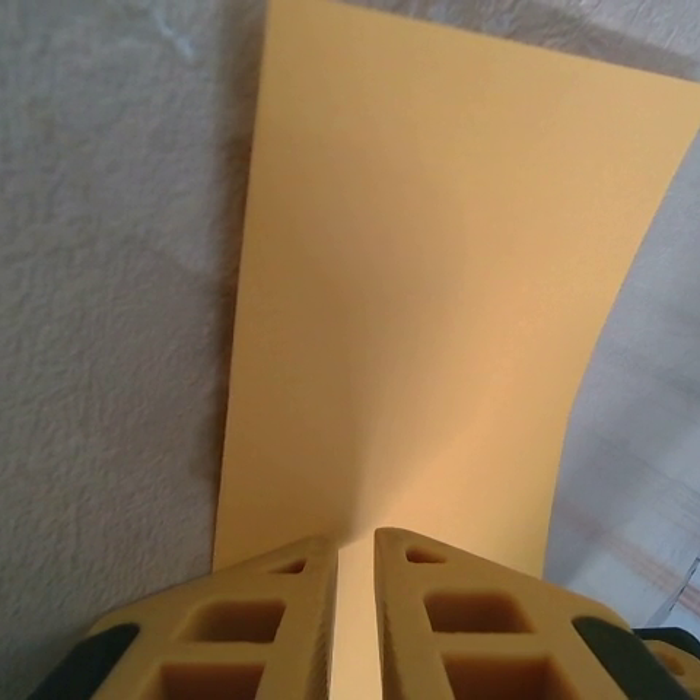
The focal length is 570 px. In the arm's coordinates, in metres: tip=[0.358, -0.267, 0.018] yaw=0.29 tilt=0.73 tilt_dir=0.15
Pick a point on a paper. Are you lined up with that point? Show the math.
Paper: at (458, 185)
Where the gripper would land if it went straight down: (340, 545)
Error right in the picture ≈ 0.019 m
Error up in the picture ≈ 0.057 m
Picture right, in the arm's axes = (cos(yaw), sin(yaw)) = (cos(0.29), sin(0.29)) = (0.958, 0.286)
Picture up, in the arm's axes = (-sin(yaw), cos(yaw)) = (-0.286, 0.958)
Move = error right * picture right + error up * picture up = 0.019 * (0.958, 0.286) + 0.057 * (-0.286, 0.958) = (0.002, 0.060) m
New position = tip + move = (0.358, -0.267) + (0.002, 0.060) = (0.360, -0.207) m
Length of the move = sqrt(0.002^2 + 0.060^2) = 0.060 m
Lined up (within 0.02 m)? 0.060 >= 0.02, so no
